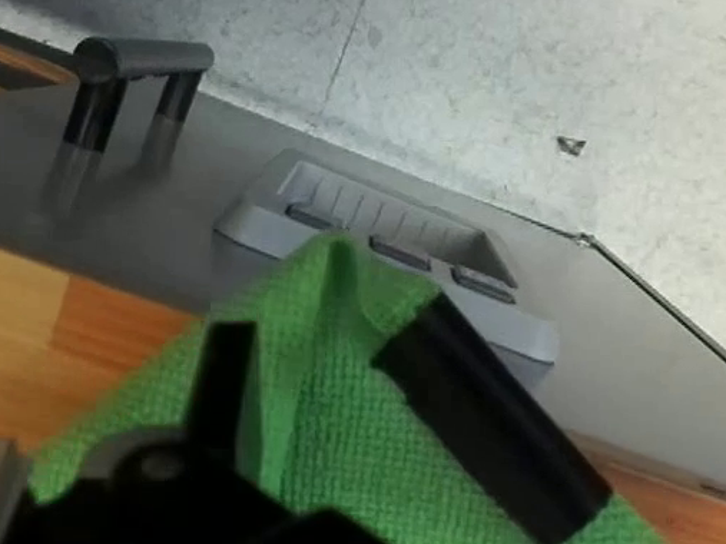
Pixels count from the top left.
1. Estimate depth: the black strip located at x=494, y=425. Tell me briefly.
19.3 centimetres.
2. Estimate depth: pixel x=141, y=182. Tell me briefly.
33.8 centimetres.
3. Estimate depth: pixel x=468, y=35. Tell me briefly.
76.0 centimetres.
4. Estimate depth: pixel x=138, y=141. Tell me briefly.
42.5 centimetres.
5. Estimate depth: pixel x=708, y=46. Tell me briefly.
75.7 centimetres.
